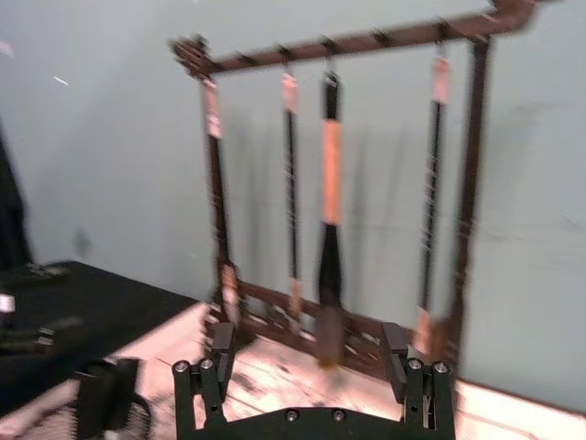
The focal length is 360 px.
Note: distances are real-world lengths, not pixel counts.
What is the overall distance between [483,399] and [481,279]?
0.149 m

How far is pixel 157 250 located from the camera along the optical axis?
767 mm

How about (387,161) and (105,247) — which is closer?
(387,161)

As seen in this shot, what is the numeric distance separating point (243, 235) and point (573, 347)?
0.477 meters

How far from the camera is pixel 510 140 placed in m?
0.378

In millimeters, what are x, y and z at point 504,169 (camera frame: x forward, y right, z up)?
(389, 231, 55)

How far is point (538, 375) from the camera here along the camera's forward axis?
441mm

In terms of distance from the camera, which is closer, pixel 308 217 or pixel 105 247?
pixel 308 217

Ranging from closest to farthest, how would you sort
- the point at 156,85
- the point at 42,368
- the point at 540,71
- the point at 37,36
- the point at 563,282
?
the point at 540,71 → the point at 563,282 → the point at 42,368 → the point at 156,85 → the point at 37,36

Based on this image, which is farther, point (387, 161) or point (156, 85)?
point (156, 85)

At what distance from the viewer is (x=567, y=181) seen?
365mm

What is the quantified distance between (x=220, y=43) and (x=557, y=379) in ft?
2.051

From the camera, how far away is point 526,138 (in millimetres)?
370

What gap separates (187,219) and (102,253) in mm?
346

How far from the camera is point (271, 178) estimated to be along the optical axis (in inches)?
21.93

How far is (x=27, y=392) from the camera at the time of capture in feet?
1.599

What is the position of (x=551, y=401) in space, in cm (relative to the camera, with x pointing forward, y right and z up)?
(44.2, 32.2, -22.5)

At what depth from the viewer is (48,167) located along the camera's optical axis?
0.886m

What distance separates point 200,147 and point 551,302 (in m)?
0.541

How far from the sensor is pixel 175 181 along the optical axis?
2.184 ft

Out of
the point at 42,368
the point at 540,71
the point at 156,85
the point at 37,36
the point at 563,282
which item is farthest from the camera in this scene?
the point at 37,36

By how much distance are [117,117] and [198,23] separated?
27.4 cm

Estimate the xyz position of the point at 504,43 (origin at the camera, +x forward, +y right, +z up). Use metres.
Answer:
(0.357, 0.213, 0.177)
